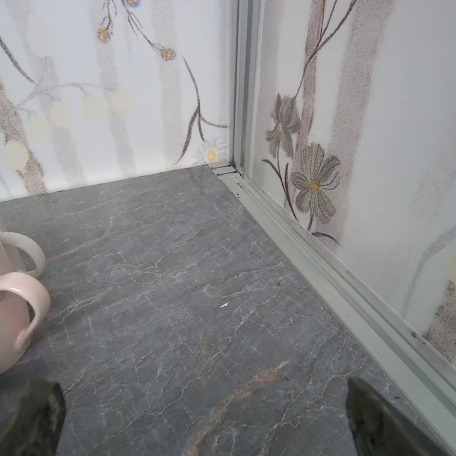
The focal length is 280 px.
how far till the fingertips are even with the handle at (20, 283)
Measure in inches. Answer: 3.5
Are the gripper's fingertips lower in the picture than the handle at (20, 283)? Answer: yes
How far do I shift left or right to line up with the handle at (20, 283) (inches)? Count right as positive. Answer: -4.6
